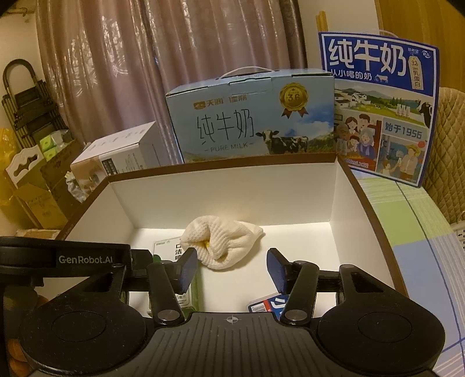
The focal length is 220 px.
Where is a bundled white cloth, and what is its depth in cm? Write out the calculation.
Location: (224, 244)
Edges: (192, 220), (246, 255)
Span in pixels = sqrt((246 - 192)**2 + (255 - 220)**2) = 64 px
Physical span ~ 8.3 cm
Distance from the camera = focal length * physical span / span in pixels = 220 * 8.3 / 64 = 28.5 cm
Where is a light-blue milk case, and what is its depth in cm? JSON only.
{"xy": [250, 119], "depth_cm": 33.2}
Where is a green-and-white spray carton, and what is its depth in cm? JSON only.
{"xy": [171, 249], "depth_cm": 28.1}
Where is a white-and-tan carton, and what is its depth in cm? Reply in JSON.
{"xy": [116, 154], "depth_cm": 35.9}
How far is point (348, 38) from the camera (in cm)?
25.7
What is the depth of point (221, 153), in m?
0.370
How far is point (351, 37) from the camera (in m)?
0.252
